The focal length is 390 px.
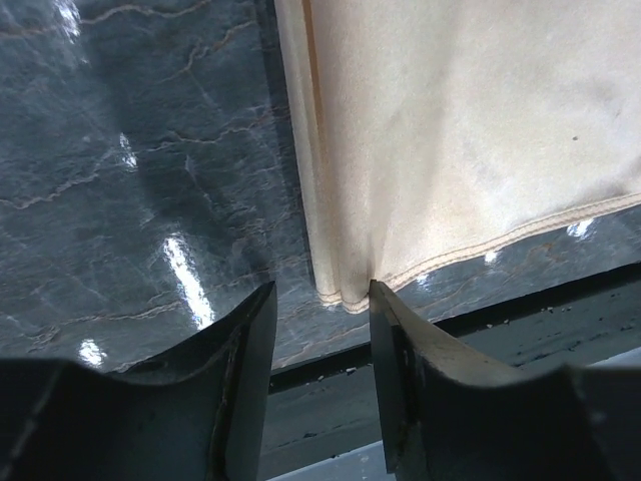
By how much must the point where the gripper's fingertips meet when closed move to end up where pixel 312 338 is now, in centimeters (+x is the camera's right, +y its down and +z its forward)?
(-0.5, 2.8, 4.0)

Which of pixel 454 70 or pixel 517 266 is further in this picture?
pixel 517 266

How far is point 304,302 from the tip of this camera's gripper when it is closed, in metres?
0.022

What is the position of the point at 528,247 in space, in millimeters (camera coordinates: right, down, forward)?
(100, 2, 194)

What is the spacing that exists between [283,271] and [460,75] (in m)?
0.091

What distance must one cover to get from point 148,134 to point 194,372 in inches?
2.64

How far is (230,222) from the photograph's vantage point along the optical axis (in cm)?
13.0

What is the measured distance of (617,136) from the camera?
156 millimetres

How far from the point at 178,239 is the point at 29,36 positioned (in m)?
0.064

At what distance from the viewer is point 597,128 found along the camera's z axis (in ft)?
0.492

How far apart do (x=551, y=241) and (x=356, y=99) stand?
14.3cm

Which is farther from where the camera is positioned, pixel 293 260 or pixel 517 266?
pixel 517 266

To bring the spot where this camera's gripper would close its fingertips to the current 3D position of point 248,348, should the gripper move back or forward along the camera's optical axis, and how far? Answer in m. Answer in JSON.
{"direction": "back", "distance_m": 0.058}

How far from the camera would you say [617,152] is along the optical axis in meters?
0.163

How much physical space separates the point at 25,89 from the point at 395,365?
10.5cm

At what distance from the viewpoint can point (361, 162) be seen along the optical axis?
0.403 ft

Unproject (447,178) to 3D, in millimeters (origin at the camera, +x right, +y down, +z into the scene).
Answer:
(44, -23, 143)

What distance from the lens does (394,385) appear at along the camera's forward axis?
9.2cm

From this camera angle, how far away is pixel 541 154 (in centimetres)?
15.0

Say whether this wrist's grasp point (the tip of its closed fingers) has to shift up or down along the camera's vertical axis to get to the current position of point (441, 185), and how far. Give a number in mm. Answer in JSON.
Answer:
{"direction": "up", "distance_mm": 39}

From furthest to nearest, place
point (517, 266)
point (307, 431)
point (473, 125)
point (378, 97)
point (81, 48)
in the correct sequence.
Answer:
point (307, 431)
point (517, 266)
point (473, 125)
point (378, 97)
point (81, 48)

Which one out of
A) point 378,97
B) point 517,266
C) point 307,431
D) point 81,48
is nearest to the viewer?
point 81,48

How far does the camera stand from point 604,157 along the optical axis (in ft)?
0.532

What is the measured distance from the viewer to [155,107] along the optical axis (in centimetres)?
9.9

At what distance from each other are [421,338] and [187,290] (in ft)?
0.293

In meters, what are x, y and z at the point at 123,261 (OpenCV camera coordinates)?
(-0.066, 0.006, 0.127)
